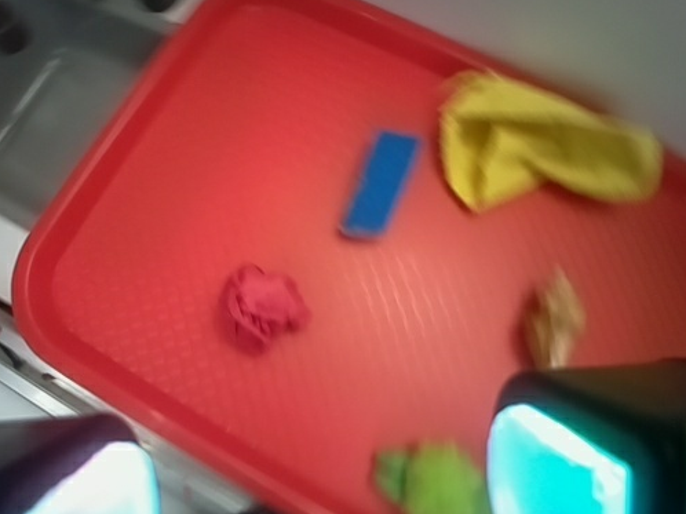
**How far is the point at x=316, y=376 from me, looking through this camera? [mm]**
Approximately 257 mm.

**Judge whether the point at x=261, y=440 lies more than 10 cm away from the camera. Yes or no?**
Yes

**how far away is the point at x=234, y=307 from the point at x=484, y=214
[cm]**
About 16.2 cm, straight-line.

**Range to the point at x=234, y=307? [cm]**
Looks like 22.5 cm.

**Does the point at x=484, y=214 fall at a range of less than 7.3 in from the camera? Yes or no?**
No

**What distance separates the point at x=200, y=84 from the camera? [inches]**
The depth is 11.6 in.

